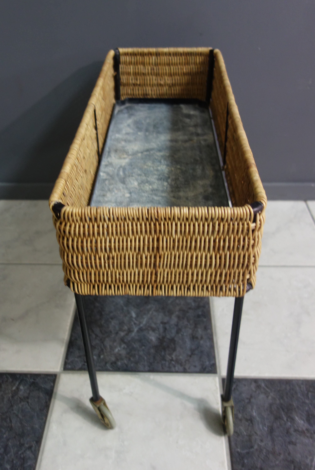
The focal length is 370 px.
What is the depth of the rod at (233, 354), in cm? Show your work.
Opposite edges: (239, 297), (226, 401)
Actual span ≈ 21.2 cm
Apparent span = √((239 − 226)² + (401 − 297)²) = 105 px
Depth = focal length × actual span / apparent span = 370 × 21.2 / 105 = 74.7 cm
